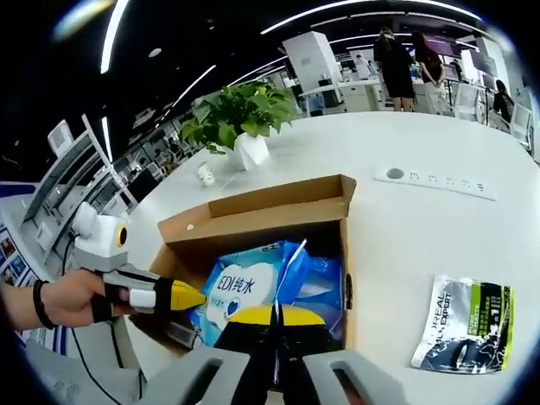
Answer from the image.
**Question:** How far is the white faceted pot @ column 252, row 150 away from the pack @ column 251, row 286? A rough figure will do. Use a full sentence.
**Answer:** The straight-line distance between the white faceted pot @ column 252, row 150 and the pack @ column 251, row 286 is 51 cm.

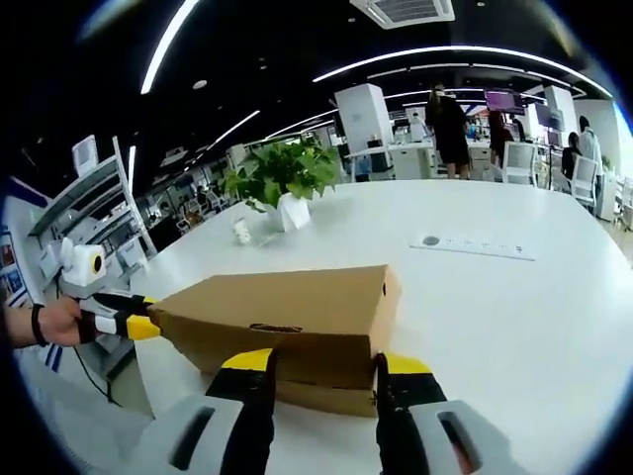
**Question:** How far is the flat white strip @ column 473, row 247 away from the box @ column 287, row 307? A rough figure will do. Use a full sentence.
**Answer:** The straight-line distance between the flat white strip @ column 473, row 247 and the box @ column 287, row 307 is 39 cm.

